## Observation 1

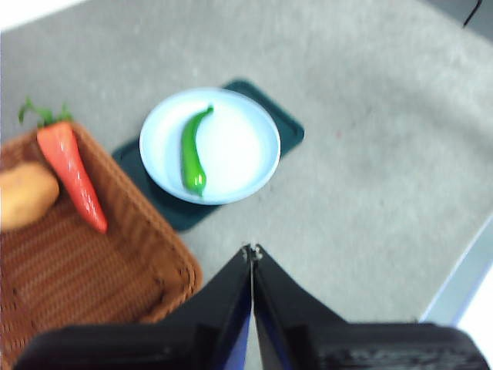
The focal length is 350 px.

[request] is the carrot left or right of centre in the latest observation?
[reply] left
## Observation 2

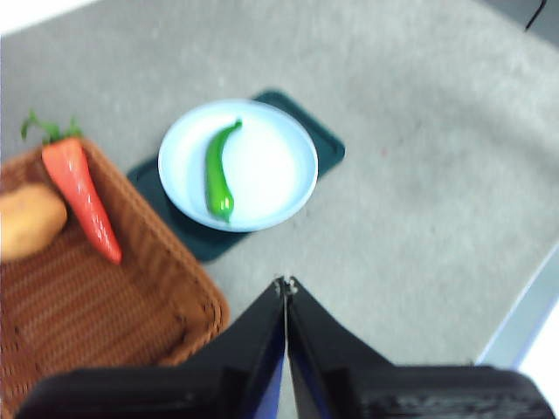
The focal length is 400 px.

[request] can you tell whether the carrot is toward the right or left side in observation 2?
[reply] left
